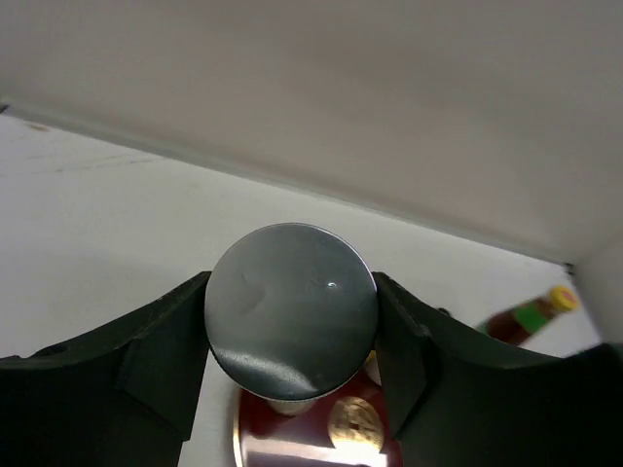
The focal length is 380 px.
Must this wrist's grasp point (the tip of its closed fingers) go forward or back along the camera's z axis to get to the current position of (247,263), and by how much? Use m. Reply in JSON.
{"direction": "back", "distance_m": 0.020}

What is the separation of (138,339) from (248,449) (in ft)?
1.206

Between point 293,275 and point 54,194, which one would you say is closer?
point 293,275

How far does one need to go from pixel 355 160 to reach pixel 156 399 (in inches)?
23.33

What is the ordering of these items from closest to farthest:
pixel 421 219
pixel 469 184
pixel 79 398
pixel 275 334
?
pixel 79 398 < pixel 275 334 < pixel 469 184 < pixel 421 219

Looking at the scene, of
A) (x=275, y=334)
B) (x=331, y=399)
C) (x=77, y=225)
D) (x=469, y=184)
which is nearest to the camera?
(x=275, y=334)

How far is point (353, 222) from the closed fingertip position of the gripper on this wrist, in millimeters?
521

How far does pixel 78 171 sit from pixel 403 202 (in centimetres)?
54.1

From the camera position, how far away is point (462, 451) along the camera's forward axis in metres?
0.067

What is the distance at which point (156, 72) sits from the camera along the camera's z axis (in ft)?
1.777

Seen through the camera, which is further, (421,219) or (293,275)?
(421,219)

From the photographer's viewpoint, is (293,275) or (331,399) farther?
(331,399)

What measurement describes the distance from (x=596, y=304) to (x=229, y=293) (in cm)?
88.7

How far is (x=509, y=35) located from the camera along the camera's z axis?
468 mm

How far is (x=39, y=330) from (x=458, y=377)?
1.515 feet

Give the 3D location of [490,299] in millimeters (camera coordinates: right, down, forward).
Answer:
(325, 105, 659)

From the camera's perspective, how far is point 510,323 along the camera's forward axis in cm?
50.1

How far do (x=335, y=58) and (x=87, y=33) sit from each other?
33.5 centimetres

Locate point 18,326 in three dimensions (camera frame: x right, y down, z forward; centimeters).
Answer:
(-30.1, 9.2, 39.5)

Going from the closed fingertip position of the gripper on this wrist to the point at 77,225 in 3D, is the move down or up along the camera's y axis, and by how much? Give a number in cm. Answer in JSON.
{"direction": "up", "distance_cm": 3.4}

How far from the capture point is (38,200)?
490 mm

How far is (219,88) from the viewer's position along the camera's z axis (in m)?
0.556

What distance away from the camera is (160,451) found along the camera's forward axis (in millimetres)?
95

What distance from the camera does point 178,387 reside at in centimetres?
10.7

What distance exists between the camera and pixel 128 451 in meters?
0.081

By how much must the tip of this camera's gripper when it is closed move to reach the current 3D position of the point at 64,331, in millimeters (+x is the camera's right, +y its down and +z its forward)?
(-254, 83, 257)

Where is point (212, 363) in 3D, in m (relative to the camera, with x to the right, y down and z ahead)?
(-0.106, 0.144, 0.438)
